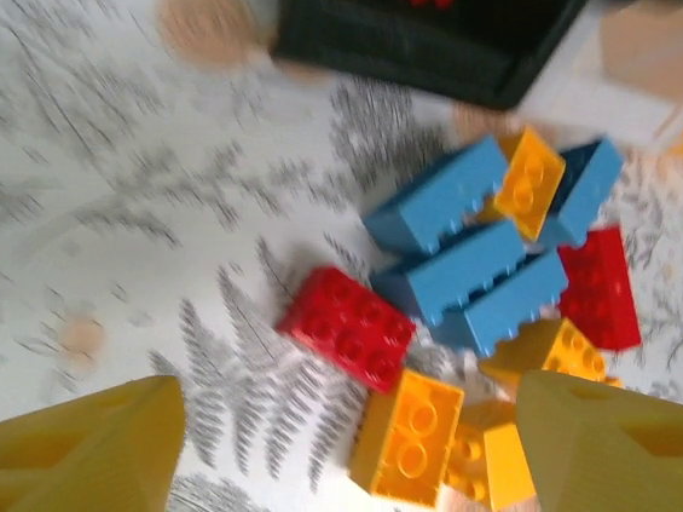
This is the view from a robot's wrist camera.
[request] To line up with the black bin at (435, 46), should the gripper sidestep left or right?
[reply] right
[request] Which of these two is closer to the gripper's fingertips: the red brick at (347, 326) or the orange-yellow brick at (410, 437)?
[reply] red brick
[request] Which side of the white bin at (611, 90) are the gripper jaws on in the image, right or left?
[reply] left
